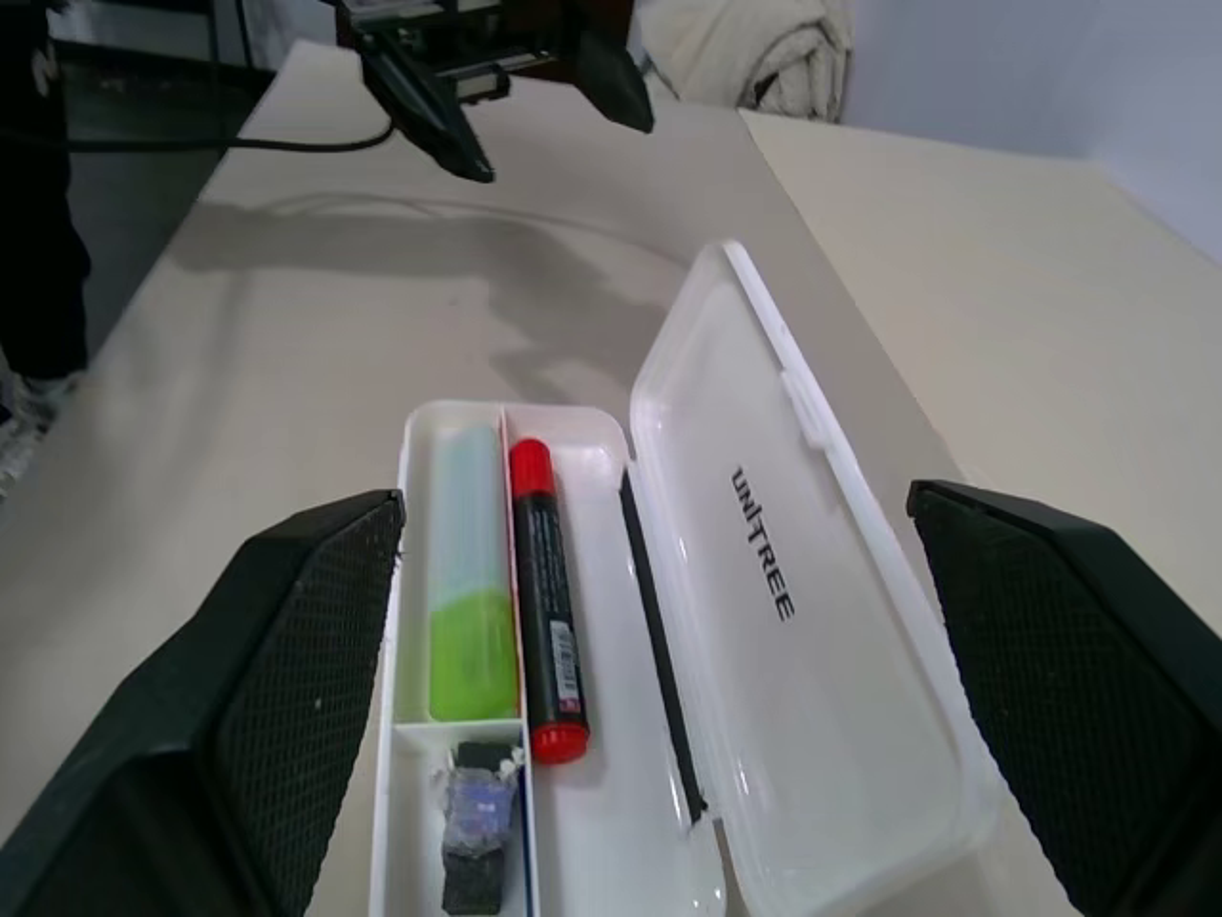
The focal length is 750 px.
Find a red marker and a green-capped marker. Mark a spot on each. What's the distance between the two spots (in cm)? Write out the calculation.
Red marker: pixel (543, 595), depth ≈ 23.3 cm
Green-capped marker: pixel (472, 598), depth ≈ 22.6 cm
Gap in the image plane ≈ 2.1 cm
Depth gap = 23.3 - 22.6 = 0.7 cm
Distance = √(gap in the image plane² + depth gap²) = √(2.1² + 0.7²) = 2.2 cm
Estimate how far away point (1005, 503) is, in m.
0.085
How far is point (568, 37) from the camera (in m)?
0.311
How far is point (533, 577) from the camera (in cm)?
23.7
